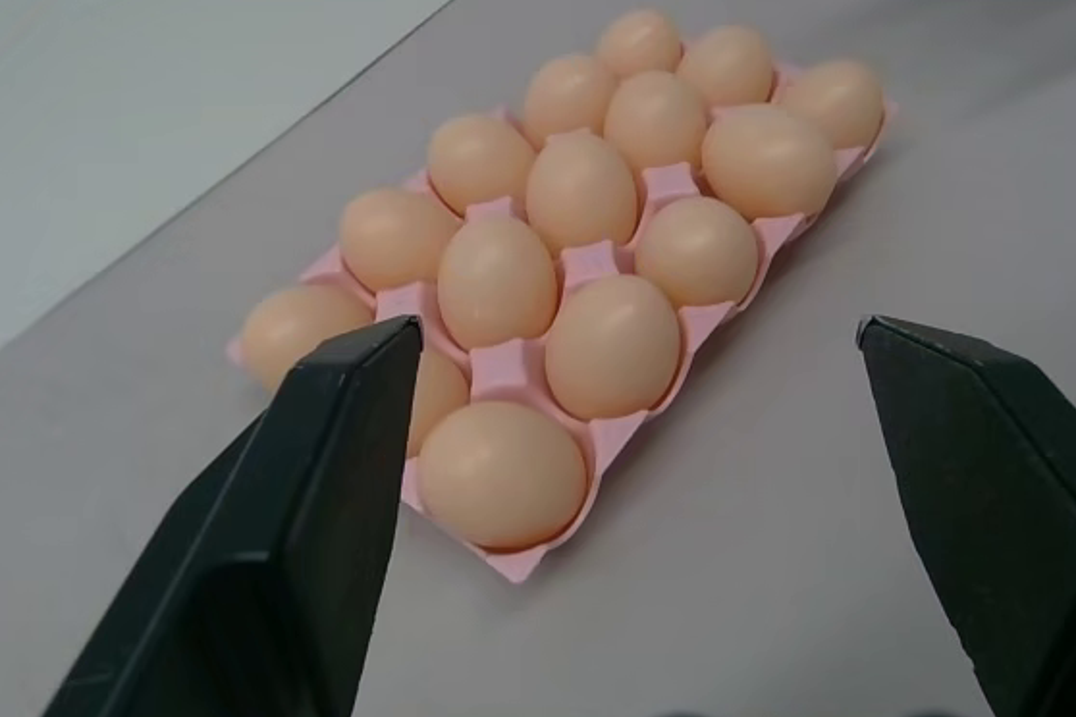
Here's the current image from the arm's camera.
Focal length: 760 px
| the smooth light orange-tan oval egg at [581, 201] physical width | 3.8 centimeters |
